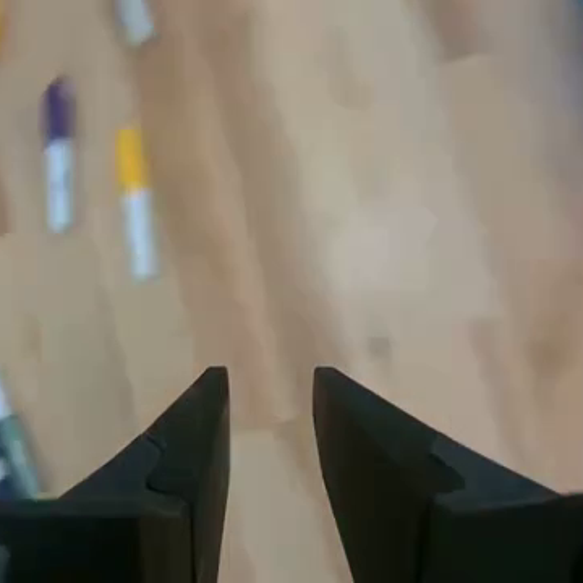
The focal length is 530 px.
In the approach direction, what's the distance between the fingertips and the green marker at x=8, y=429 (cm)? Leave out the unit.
15.6

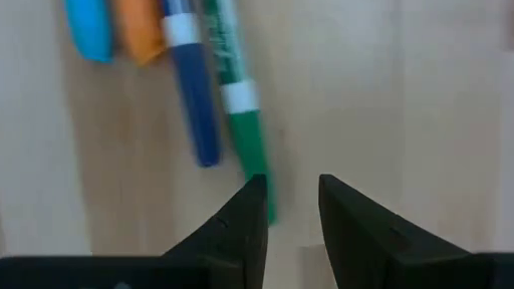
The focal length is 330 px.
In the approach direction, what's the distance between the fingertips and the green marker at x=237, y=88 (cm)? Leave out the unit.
2.3

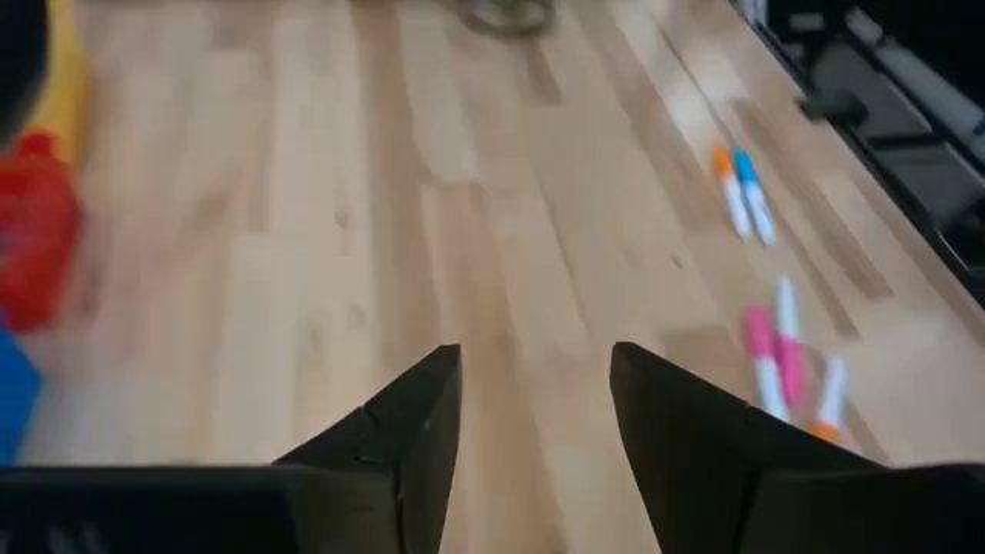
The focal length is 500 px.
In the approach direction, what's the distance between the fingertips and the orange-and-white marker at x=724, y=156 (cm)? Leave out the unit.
31.1

